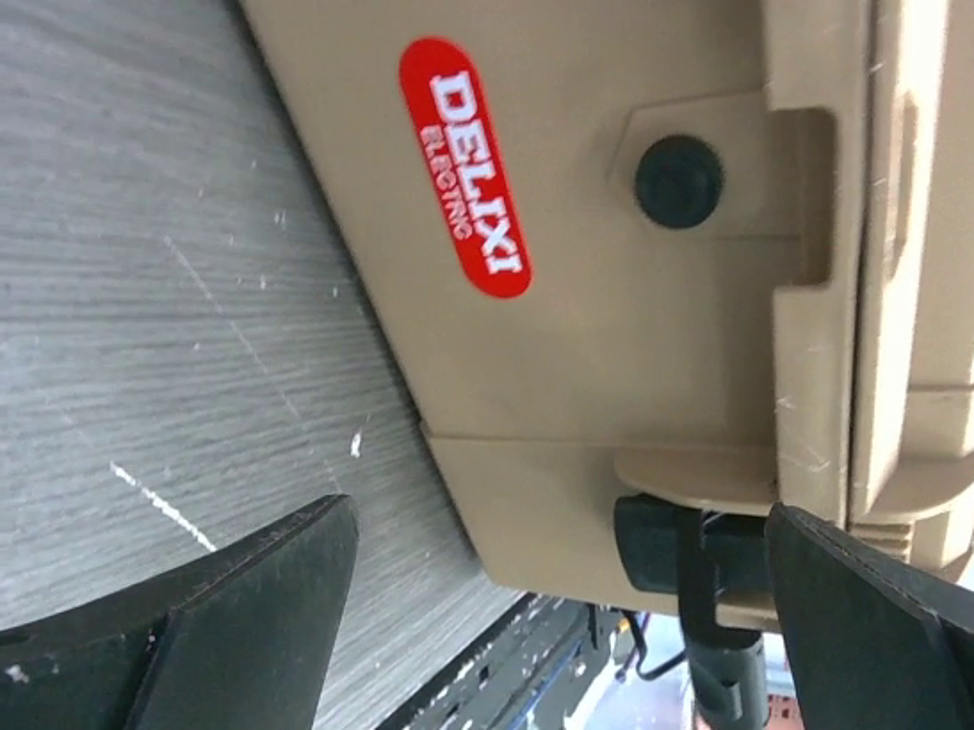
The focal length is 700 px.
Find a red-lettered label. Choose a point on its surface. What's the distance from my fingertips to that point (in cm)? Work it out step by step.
Where the fingertips would meet: pixel (560, 509), depth ≈ 14.9 cm
Red-lettered label: pixel (440, 84), depth ≈ 19.1 cm
Ahead = object depth - fingertip depth = 19.1 - 14.9 = 4.2 cm
Right of the fingertips ≈ -3.4 cm
Down from the fingertips ≈ -11.2 cm
Total distance = √(ahead² + right² + down²) = √(4.2² + (-3.4)² + (-11.2)²) = 12.4 cm
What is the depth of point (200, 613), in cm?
8.5
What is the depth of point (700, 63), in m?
0.165
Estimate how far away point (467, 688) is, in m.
0.350
